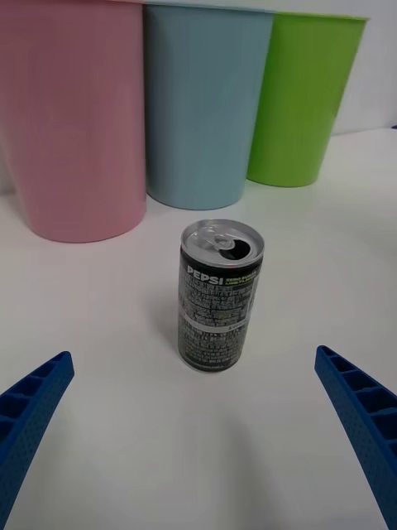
The can at column 217, row 305 width in centimetres? Number only. 5.0
In the real world, how long is the can at column 217, row 305 in centimetres? Number only. 11.1
From this vantage point, how far off is the can at column 217, row 305 in centimetres? Number only. 19.9
